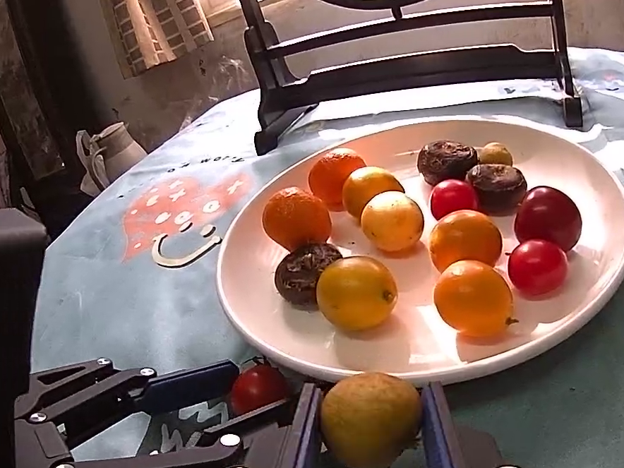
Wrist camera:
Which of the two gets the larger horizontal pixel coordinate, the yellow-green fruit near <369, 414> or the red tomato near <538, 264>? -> the red tomato
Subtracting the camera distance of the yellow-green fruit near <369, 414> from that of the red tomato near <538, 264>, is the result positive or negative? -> positive
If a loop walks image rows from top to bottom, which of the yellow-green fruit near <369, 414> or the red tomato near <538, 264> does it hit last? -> the yellow-green fruit
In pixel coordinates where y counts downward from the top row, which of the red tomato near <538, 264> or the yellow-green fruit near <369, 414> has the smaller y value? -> the red tomato
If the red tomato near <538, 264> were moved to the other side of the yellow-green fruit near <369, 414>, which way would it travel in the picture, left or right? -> left
